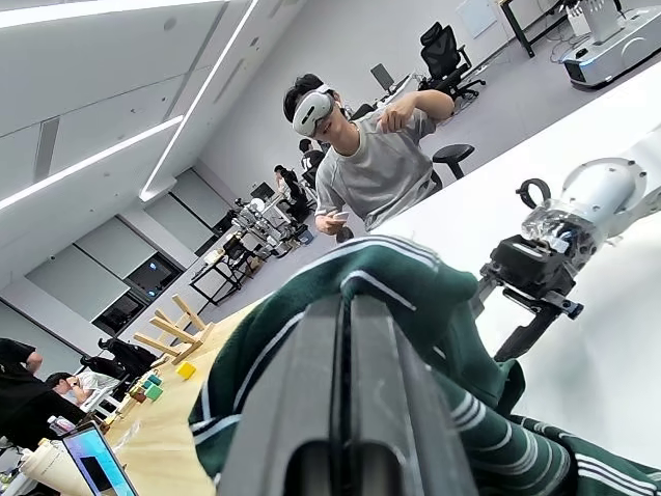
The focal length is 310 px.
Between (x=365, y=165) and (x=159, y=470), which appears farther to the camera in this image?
(x=365, y=165)

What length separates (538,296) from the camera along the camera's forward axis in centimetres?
24.3

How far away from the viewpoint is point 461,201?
25.52 inches

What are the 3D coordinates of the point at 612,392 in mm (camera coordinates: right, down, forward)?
(221, 113, 234)

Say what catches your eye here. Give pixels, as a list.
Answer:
- cloth [455,341]

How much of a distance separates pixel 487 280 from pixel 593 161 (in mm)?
136

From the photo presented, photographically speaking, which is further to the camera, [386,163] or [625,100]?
[386,163]

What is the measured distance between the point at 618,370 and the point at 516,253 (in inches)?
5.22

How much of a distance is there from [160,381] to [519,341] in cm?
131.7

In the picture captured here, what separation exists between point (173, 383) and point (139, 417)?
0.156 m

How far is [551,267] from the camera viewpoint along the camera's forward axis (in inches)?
9.11

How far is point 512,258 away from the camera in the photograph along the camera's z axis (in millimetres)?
240

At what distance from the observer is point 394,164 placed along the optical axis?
1223 mm

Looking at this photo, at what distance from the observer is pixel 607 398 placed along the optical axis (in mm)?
233

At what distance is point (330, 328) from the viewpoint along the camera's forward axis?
2.69 inches

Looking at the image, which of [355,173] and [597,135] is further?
[355,173]

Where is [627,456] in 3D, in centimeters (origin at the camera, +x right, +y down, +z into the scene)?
(20.5, 14.3, 19.9)

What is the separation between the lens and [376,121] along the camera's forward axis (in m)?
1.182
